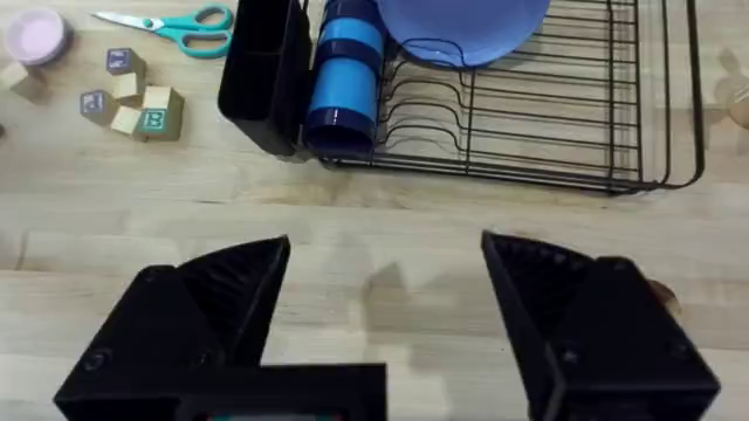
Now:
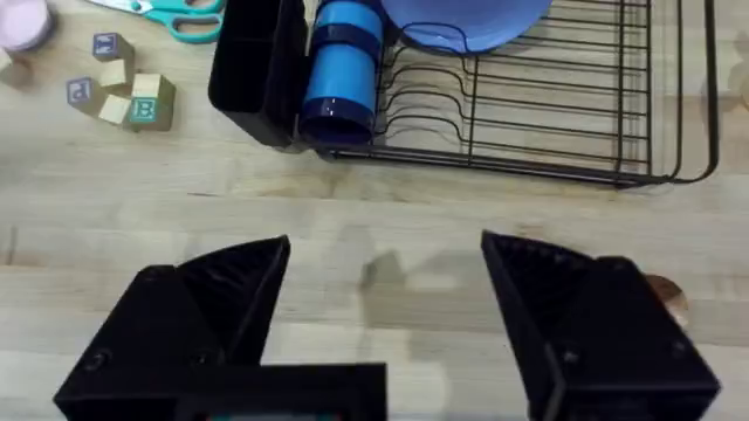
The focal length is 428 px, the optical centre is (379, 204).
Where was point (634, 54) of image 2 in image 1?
[624, 68]
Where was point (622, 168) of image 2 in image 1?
[614, 176]
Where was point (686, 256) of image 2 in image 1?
[678, 262]
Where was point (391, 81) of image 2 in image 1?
[391, 93]
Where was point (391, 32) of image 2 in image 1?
[391, 47]
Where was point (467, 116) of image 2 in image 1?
[464, 126]
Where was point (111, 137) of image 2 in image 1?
[121, 147]
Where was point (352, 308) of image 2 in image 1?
[354, 313]
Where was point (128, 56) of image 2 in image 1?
[139, 70]
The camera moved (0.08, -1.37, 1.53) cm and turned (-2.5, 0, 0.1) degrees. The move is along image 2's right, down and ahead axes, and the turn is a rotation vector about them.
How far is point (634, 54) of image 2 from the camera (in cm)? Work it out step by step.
Same point in image 1: (624, 68)
Lens distortion: small
With the camera's turn undone = (624, 68) rotated by (2.5, 0, -0.1) degrees = (627, 47)
Disparity in x = 627 - 634 = -7 px, too small to triangulate
Depth ≈ 50.6 cm
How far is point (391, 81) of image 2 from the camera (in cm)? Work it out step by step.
Same point in image 1: (391, 93)
Lens distortion: small
With the camera's turn undone = (391, 93) rotated by (2.5, 0, -0.1) degrees = (391, 73)
Disparity in y = 73 - 81 = -8 px, too small to triangulate
Depth ≈ 50.6 cm
